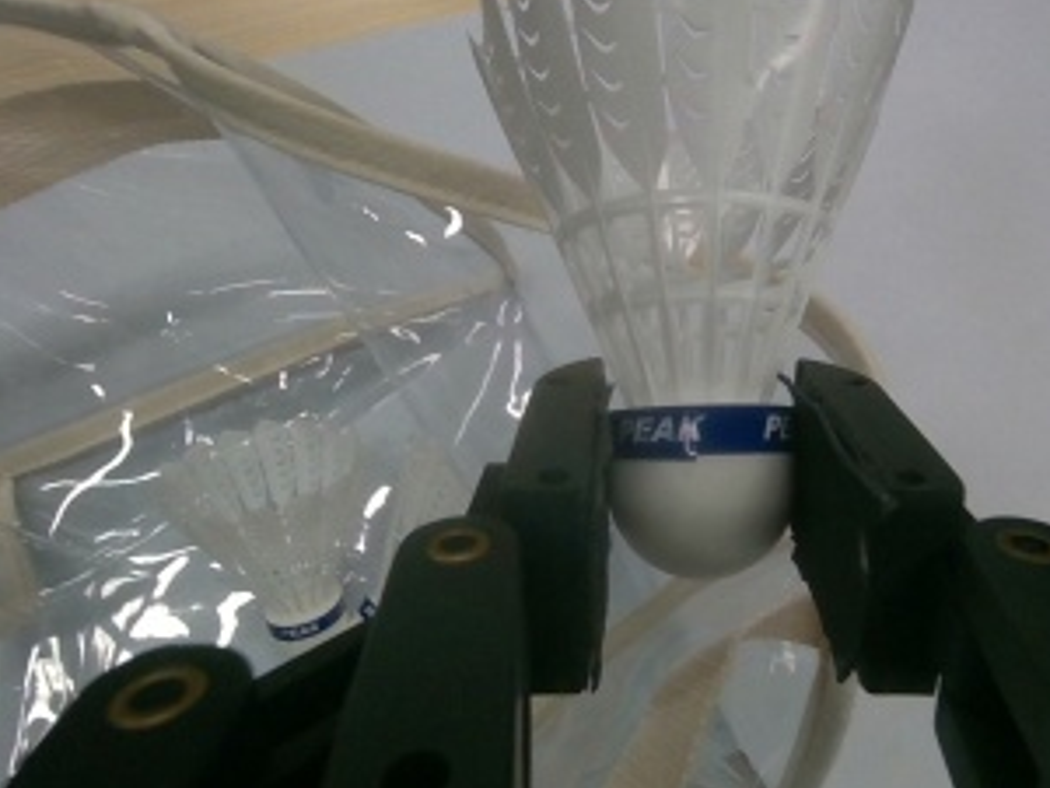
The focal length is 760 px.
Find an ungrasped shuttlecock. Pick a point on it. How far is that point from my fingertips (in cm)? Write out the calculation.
Where the fingertips would meet: at (692, 429), depth ≈ 11.4 cm
Ungrasped shuttlecock: at (257, 492), depth ≈ 27.9 cm
Ahead = object depth − fingertip depth = 27.9 − 11.4 = 16.5 cm
Right of the fingertips ≈ -14.6 cm
Down from the fingertips ≈ 3.4 cm
Total distance = √(ahead² + right² + down²) = √(16.5² + (-14.6)² + 3.4²) = 22.3 cm
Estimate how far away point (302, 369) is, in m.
0.307
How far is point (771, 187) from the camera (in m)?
0.087
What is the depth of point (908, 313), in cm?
40.1
